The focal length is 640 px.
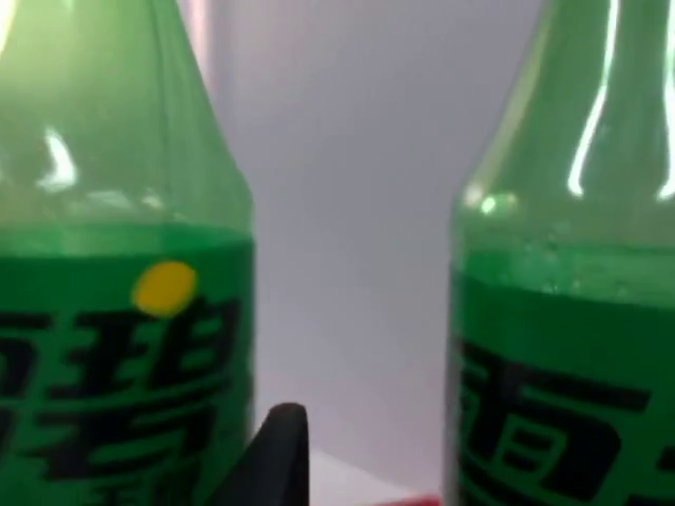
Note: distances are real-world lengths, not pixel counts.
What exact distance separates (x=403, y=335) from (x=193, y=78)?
0.21 m

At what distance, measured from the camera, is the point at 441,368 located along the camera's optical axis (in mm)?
305

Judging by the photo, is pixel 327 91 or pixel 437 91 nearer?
pixel 437 91

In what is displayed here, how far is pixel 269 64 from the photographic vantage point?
350 millimetres

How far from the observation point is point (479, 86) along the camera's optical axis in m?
0.27

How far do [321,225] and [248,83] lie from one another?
0.09 meters

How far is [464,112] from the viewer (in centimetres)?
27.7

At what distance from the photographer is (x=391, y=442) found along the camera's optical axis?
1.093 feet

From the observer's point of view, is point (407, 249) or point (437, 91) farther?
point (407, 249)

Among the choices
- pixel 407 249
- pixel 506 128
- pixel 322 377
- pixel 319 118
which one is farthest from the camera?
pixel 322 377

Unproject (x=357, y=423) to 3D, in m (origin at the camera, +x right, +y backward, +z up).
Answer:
(0.011, -0.348, -0.082)

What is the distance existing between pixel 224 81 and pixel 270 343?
0.16 metres

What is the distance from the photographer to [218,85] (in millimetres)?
379

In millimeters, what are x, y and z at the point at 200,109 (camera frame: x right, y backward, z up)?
(-83, -393, 99)

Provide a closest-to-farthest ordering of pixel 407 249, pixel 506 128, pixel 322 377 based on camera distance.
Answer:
pixel 506 128 → pixel 407 249 → pixel 322 377

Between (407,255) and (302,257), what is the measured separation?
71 millimetres

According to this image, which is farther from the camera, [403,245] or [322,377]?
[322,377]

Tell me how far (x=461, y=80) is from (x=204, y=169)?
0.18m

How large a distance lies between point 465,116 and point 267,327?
176mm

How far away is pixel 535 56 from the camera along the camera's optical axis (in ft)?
0.86

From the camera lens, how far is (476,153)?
278 mm

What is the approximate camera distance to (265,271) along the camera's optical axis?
377 millimetres

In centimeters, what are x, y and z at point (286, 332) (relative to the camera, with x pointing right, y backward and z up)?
(-2.9, -37.4, -3.6)
